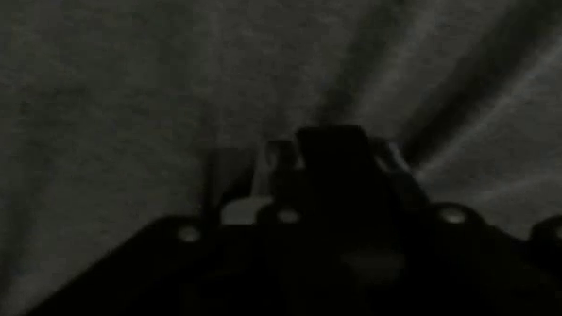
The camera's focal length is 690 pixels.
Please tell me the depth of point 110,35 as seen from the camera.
179 millimeters
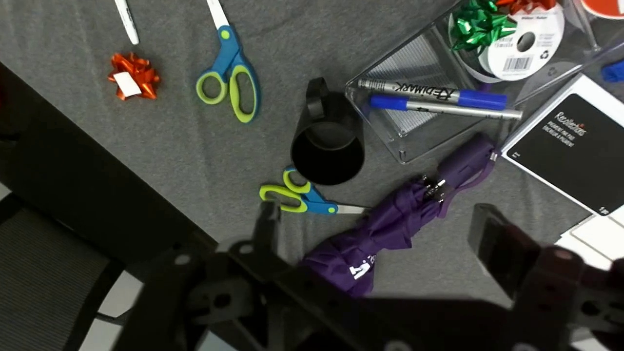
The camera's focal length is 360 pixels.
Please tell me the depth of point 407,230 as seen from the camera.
504 millimeters
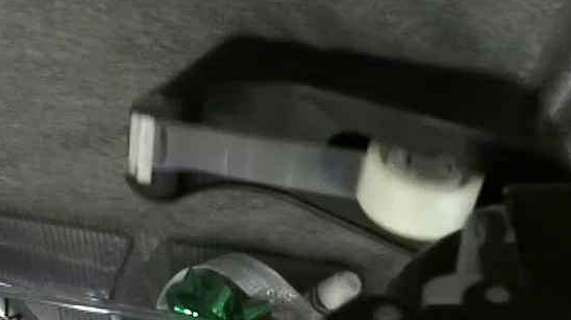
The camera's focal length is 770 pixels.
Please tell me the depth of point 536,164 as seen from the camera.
242 millimeters
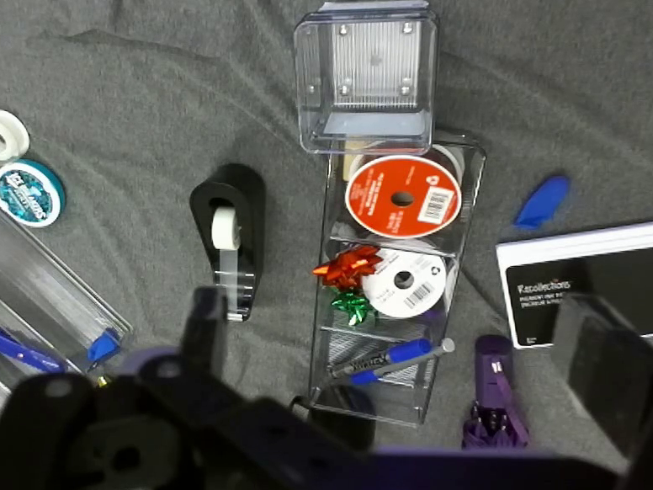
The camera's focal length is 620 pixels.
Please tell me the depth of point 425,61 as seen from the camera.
513 millimeters
